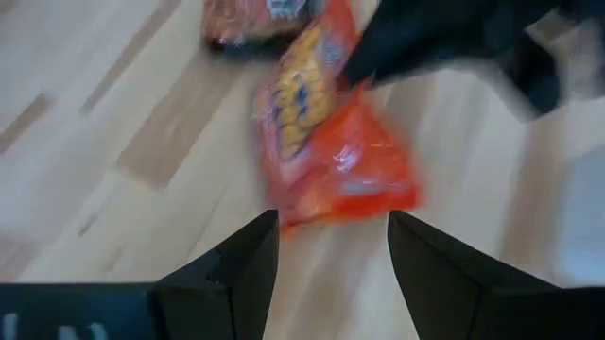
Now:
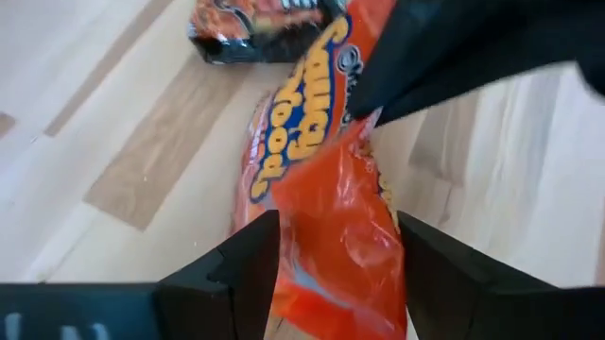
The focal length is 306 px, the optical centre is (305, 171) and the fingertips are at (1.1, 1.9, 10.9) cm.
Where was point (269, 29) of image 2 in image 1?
[261, 36]
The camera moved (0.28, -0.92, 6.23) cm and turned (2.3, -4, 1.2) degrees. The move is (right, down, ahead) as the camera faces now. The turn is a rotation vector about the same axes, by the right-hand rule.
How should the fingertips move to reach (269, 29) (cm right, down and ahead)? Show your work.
Same point in image 1: (261, 36)
Lens distortion: small
Without the rotation = (261, 36) rotated by (-2.3, 4, -1.2) degrees = (281, 52)
Parallax in y = 52 − 29 = 23 px
Pixels from centre = 52 − 171 = -119 px
Depth = (focal length × move down − pixels from centre × move ahead) ÷ parallax = (306 × (-0.92) − (-119) × 6.23) ÷ 23 = (-281.52 − (-741.37)) ÷ 23 = 459.85 ÷ 23 = 20.0 cm
Right of the camera = (x − centre x) × depth ÷ focal length = (269 − 305) × 20.0 ÷ 306 = -2.4 cm
Down from the camera = (y − centre y) × depth ÷ focal length = (29 − 171) × 20.0 ÷ 306 = -9.3 cm
Offset = (right, down, depth) − fingertips = (-2.4, -9.3, 20.0) − (1.1, 1.9, 10.9) = (-3.5, -11.2, 9.1) cm
Between the fingers? no
